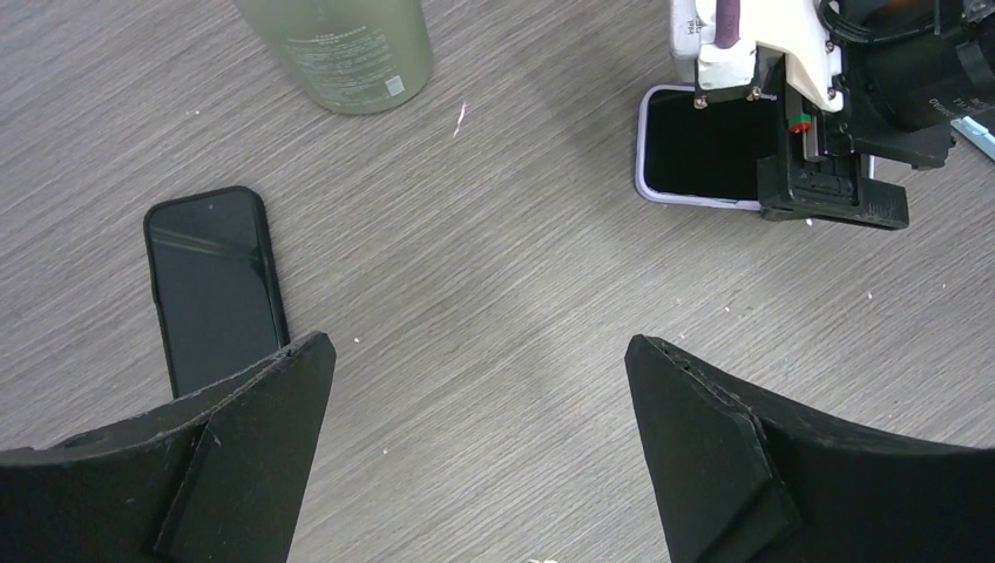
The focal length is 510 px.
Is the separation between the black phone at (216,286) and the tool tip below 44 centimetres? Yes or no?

Yes

